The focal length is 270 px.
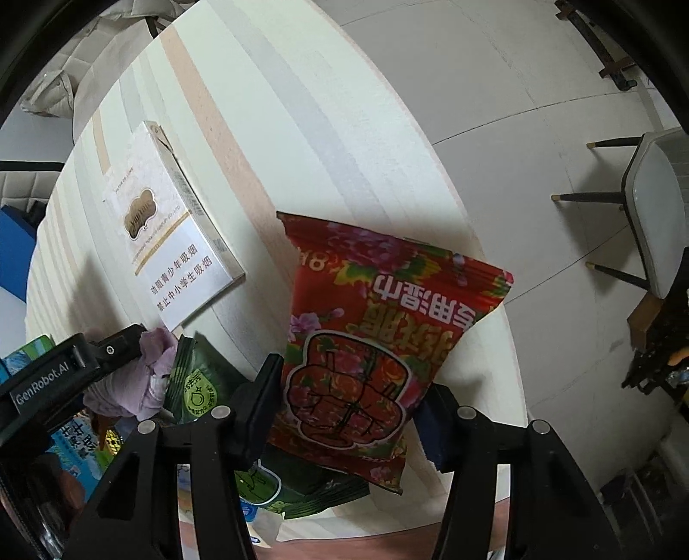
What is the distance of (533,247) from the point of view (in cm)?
67.6

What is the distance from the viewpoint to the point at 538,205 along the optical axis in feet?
2.092

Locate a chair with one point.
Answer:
[655,206]

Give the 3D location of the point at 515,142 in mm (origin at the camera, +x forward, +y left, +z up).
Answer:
(595, -528, 460)

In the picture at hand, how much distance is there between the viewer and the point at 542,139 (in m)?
0.570

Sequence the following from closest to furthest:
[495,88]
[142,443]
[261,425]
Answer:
1. [142,443]
2. [261,425]
3. [495,88]

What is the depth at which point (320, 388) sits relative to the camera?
83mm

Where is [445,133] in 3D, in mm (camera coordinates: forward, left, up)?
(629, -291, 457)

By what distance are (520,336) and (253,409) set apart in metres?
0.939

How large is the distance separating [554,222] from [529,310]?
12.13 inches

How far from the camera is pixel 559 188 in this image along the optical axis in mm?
607

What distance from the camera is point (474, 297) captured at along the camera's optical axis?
68mm

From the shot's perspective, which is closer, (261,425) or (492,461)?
(492,461)

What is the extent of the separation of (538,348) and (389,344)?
3.246 feet

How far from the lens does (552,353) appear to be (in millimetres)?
752

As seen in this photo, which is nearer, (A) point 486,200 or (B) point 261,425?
(B) point 261,425

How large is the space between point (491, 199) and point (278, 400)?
2.608 feet

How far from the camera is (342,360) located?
3.11 inches
